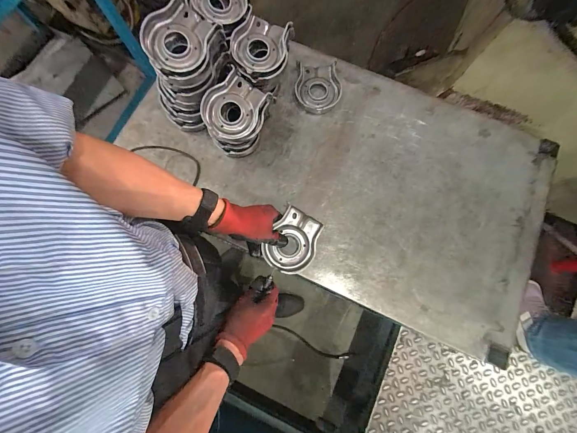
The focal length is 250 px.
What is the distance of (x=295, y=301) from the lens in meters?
1.190

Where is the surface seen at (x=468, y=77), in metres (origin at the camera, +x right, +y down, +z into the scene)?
(0.406, -0.312, 0.570)

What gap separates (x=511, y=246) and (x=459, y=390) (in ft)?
2.056

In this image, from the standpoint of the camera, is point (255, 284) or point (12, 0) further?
point (12, 0)

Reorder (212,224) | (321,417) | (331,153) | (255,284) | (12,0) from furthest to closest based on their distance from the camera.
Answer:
(321,417) > (12,0) > (331,153) > (255,284) > (212,224)

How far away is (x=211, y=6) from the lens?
1.614ft

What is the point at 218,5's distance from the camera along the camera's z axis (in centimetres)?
50.2

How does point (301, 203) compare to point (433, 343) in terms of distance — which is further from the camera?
point (433, 343)

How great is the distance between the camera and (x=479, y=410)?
32.55 inches

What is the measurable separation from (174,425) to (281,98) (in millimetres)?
603

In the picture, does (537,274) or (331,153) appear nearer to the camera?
(331,153)

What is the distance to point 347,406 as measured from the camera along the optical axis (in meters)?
1.063

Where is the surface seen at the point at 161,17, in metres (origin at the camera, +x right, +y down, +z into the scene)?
(-0.217, -0.340, 0.433)

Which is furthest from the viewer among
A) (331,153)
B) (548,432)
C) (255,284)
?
(548,432)

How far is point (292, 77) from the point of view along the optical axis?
60.4 cm

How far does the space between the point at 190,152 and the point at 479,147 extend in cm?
64.1

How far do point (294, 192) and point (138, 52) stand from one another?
115.3cm

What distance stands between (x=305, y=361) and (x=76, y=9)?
2113 mm

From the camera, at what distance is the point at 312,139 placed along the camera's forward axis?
22.46 inches

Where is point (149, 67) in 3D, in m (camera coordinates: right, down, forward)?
(-0.672, -0.722, 1.224)

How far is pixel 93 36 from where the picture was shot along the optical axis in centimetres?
151.2

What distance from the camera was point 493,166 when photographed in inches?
21.73

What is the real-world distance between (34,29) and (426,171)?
6.120ft
